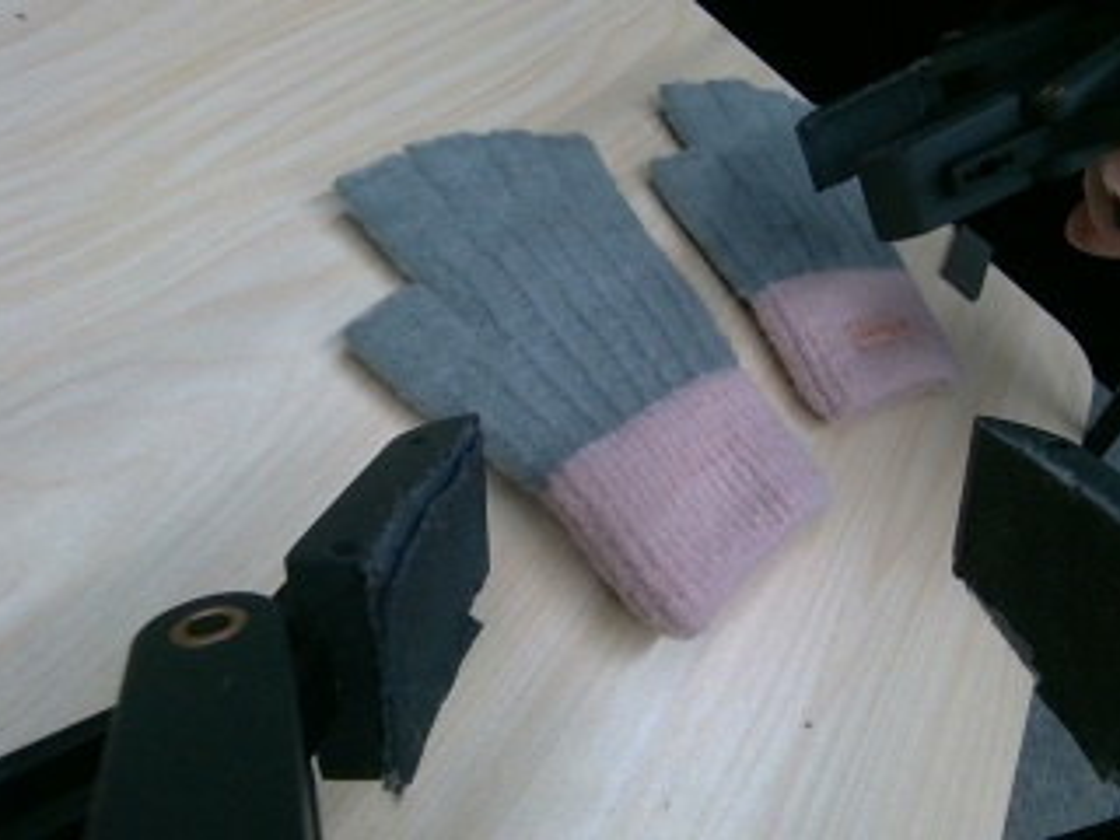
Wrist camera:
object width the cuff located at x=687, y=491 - 5.1 cm
